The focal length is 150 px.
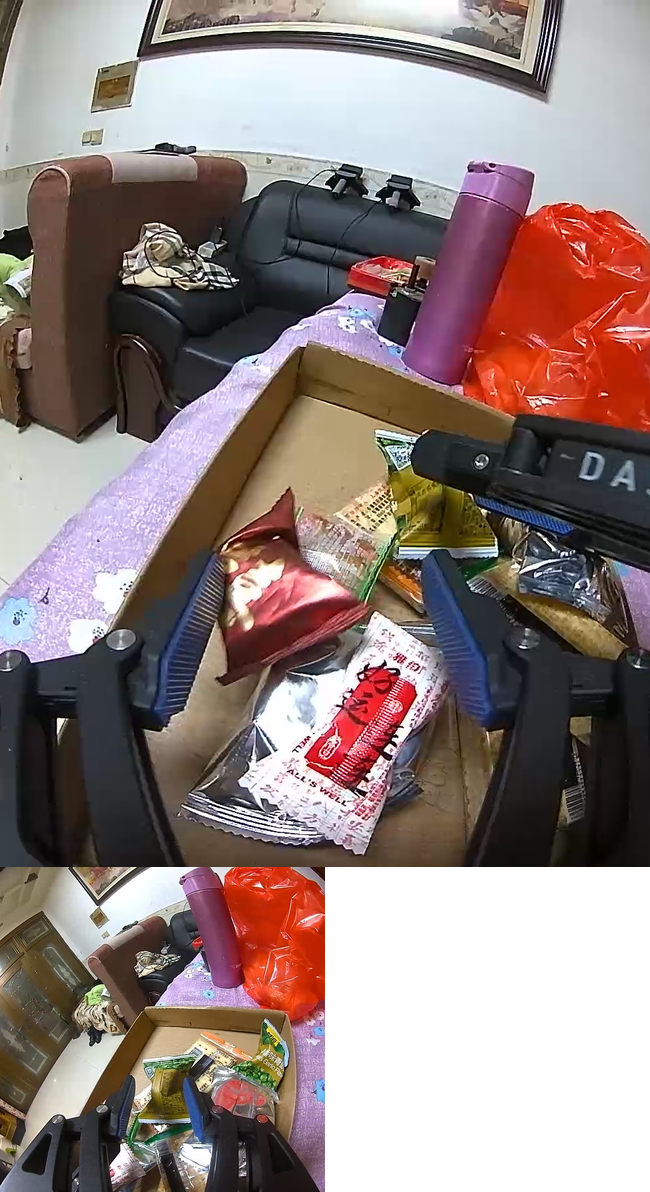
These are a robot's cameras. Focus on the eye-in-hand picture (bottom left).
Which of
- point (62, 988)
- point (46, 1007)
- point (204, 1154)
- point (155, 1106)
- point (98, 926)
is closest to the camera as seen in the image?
point (204, 1154)

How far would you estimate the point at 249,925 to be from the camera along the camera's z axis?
0.200 m

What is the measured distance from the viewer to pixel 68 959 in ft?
7.905

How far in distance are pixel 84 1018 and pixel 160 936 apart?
4.822 feet

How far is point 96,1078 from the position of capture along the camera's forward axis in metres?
1.490

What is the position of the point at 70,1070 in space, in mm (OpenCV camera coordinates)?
(-1331, 571, 1882)

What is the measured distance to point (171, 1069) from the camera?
12.9 cm

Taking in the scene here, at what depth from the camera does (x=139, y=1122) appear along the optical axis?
0.400 feet

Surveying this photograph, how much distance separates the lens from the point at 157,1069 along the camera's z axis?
0.438 ft

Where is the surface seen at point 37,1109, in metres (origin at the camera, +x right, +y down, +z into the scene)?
(-2.058, 1.288, 1.627)

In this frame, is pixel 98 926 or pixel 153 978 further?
pixel 98 926

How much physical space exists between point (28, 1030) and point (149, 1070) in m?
2.918

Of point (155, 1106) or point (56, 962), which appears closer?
point (155, 1106)

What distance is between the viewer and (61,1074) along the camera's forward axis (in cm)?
194.3

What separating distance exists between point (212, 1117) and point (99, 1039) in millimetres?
2081

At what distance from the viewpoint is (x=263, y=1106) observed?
90 mm

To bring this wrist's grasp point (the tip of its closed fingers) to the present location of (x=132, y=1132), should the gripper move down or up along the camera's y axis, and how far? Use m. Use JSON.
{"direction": "down", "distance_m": 0.055}

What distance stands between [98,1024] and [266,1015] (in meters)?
1.932

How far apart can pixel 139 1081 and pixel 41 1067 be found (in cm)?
297.5

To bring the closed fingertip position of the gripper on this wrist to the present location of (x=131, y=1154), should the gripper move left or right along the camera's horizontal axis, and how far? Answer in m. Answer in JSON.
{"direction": "left", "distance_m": 0.025}

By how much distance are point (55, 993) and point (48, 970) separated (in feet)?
1.616

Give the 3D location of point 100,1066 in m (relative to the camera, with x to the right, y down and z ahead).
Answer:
(-0.686, 0.412, 1.584)

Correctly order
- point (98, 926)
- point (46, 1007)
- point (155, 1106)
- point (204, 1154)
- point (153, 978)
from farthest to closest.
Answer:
point (46, 1007)
point (98, 926)
point (153, 978)
point (155, 1106)
point (204, 1154)

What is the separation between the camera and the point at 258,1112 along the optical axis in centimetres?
8.5

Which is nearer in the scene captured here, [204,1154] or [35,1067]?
[204,1154]

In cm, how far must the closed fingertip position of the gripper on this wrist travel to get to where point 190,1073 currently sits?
3.7

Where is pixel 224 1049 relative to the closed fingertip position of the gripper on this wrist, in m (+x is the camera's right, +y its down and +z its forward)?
(0.068, -0.025, 0.026)
